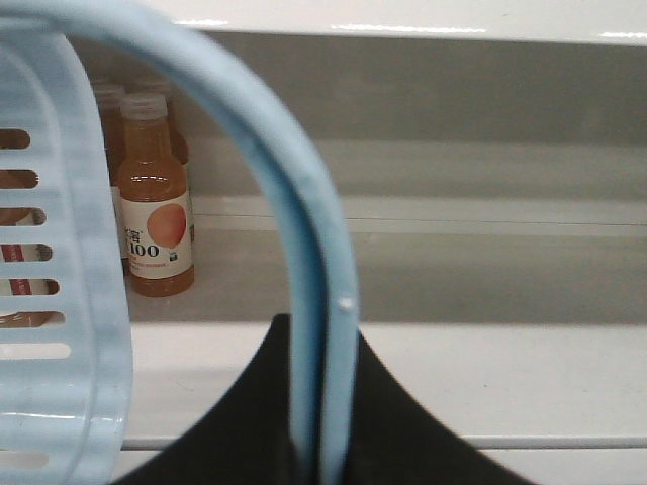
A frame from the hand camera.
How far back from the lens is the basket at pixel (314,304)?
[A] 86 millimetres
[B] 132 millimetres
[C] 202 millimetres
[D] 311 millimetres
[A] 86 millimetres
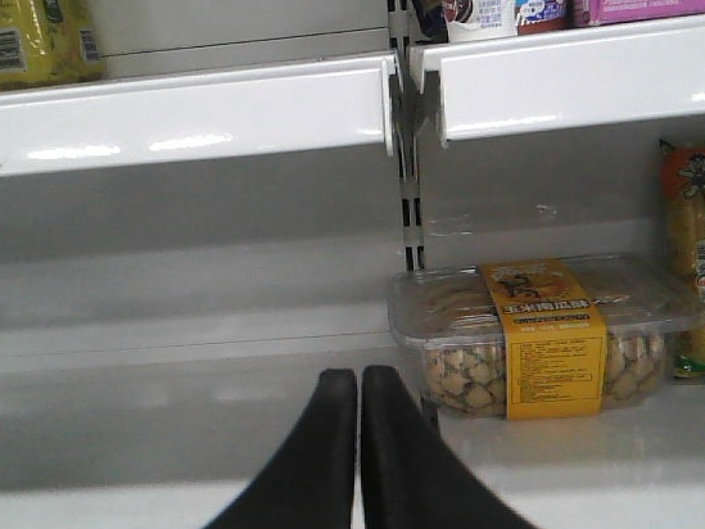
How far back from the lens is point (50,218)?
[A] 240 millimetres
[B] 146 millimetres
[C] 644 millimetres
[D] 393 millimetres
[C] 644 millimetres
